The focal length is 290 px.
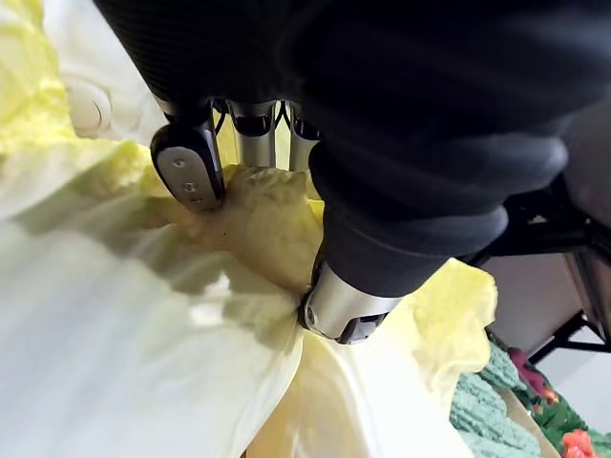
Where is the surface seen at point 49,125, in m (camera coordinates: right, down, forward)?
(-0.113, -0.049, 0.124)

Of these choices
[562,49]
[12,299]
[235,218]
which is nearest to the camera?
[562,49]

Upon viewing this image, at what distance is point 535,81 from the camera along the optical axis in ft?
0.124

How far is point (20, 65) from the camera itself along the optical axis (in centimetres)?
11.7

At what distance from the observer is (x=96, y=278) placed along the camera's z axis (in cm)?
9.6

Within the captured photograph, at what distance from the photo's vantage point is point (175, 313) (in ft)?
0.321

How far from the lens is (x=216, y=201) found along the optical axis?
0.389 ft

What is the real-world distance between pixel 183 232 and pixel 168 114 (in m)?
0.052

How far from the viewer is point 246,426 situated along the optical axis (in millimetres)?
90

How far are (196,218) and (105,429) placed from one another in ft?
0.253

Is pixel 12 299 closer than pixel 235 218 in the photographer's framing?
Yes

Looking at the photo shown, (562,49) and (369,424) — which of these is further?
(369,424)

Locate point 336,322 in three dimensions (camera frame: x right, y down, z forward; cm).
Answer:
(0.8, 2.7, 9.4)

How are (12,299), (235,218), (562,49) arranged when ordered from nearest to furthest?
(562,49)
(12,299)
(235,218)

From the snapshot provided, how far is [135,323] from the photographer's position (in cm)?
9.1

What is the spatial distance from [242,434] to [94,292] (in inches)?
2.56

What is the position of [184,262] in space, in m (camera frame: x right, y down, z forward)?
(-0.049, 0.009, 0.111)

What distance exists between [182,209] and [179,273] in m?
0.033

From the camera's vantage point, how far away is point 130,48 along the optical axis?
0.062m

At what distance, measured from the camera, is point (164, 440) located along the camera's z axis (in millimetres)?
79

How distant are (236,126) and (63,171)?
6.9 centimetres

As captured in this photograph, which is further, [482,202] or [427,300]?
[427,300]

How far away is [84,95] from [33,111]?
0.080 feet
